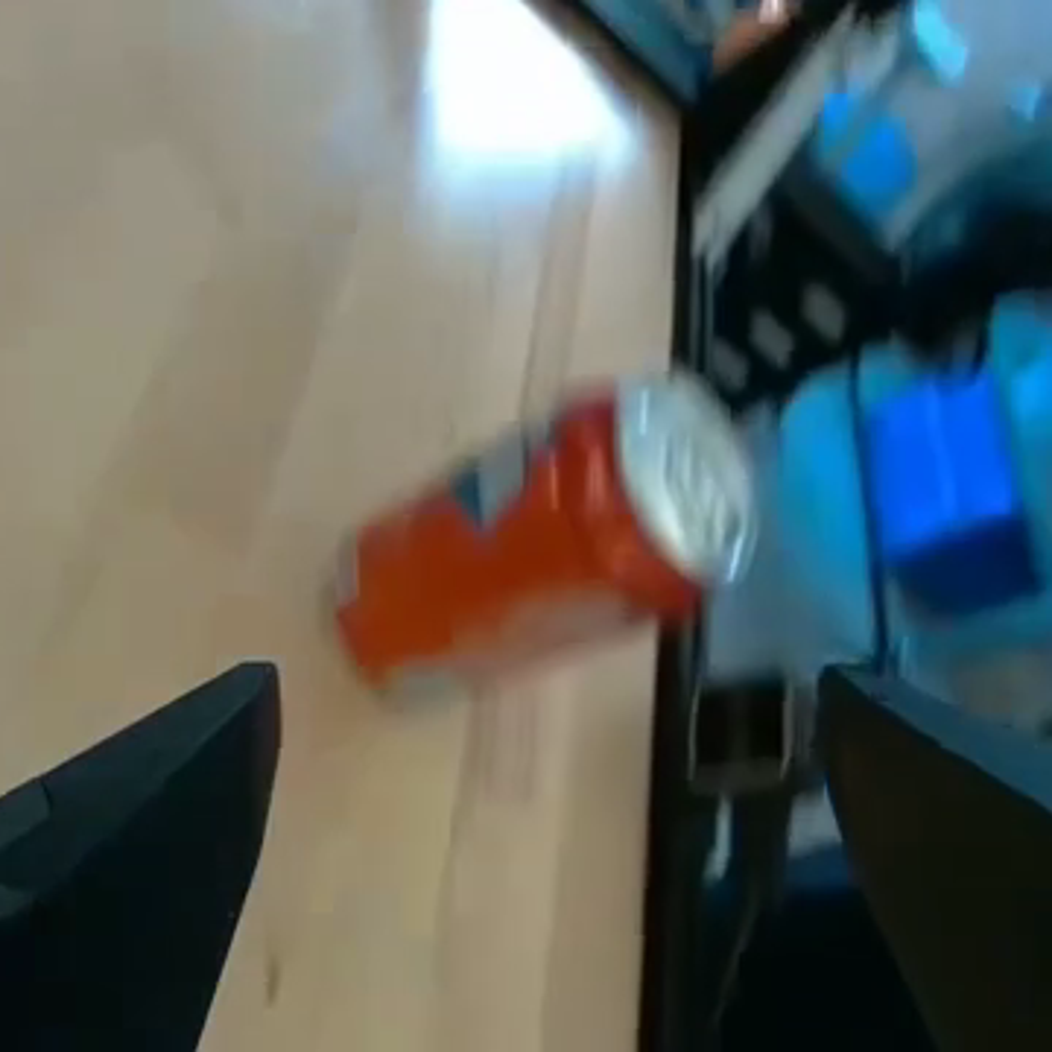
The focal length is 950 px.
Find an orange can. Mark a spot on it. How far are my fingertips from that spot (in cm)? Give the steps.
Where the fingertips would meet: at (546, 701), depth ≈ 11.0 cm
Orange can: at (577, 536), depth ≈ 22.9 cm
Ahead = object depth − fingertip depth = 22.9 − 11.0 = 11.9 cm
Right of the fingertips ≈ 1.8 cm
Down from the fingertips ≈ -1.9 cm
Distance = √(ahead² + right² + down²) = √(11.9² + 1.8² + (-1.9)²) = 12.2 cm
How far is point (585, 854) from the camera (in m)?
0.34
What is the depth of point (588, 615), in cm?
24.1
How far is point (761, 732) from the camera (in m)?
0.36
